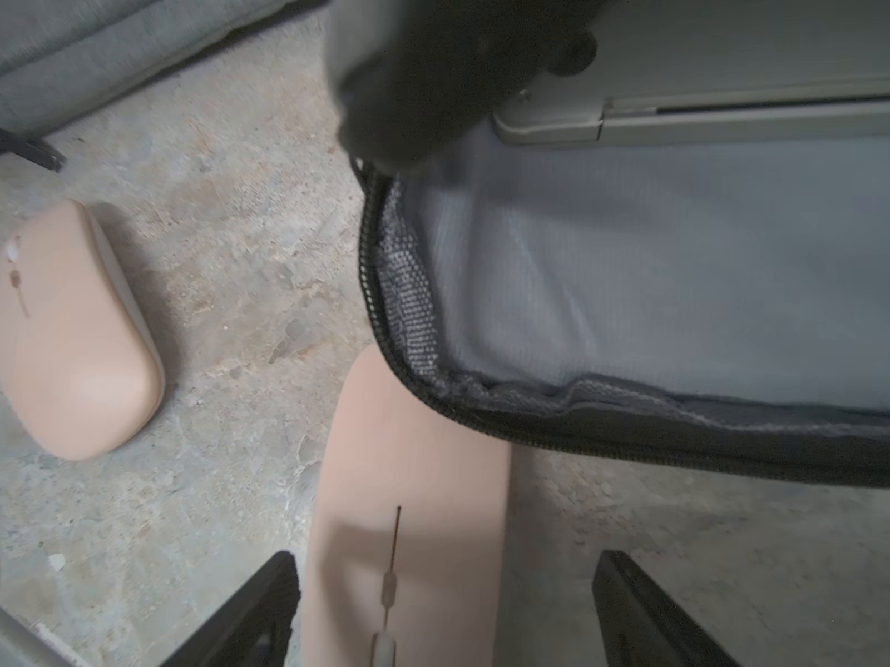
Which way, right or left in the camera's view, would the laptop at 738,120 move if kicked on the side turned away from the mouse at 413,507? Left
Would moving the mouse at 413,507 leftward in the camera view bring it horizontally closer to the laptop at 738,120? No
